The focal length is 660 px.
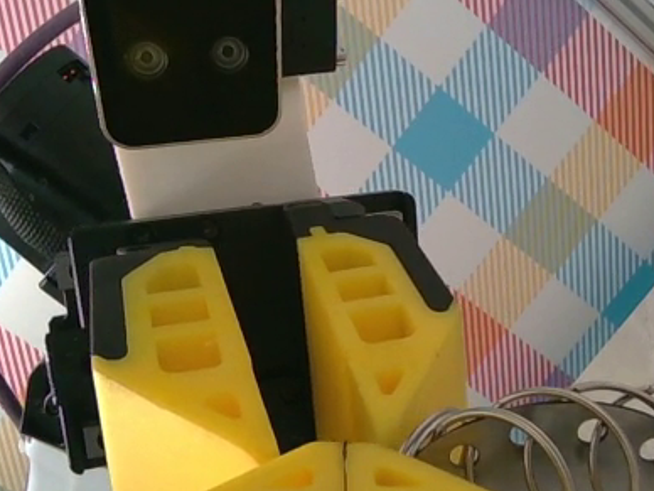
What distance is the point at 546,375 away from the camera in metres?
0.856

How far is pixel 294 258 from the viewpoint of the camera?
6.57 inches

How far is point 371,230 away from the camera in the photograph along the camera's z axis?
6.08 inches

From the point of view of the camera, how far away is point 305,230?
0.155m

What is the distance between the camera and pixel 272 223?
16.5 cm

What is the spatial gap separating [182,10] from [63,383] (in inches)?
3.75

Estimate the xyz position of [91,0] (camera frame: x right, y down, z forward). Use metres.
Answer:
(-0.050, -0.052, 0.140)

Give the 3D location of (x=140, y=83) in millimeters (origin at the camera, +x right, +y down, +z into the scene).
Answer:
(-43, -37, 152)

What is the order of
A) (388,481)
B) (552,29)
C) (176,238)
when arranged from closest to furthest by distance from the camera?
1. (388,481)
2. (176,238)
3. (552,29)

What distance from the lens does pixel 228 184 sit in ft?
0.569

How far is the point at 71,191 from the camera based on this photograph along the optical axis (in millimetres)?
226

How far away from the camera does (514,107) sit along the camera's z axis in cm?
76.9

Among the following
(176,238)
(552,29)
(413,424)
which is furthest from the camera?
(552,29)

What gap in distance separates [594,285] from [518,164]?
0.191m

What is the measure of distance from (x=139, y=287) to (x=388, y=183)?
2.154 ft

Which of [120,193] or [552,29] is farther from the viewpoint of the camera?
[552,29]

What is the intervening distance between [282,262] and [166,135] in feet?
0.138

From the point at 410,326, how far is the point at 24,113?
0.530ft

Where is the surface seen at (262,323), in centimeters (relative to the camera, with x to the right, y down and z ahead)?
(-1.6, 2.0, 16.9)

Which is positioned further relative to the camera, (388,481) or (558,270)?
(558,270)

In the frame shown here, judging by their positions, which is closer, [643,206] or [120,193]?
[120,193]

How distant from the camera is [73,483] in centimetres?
30.4

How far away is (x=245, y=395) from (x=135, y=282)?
0.137 ft
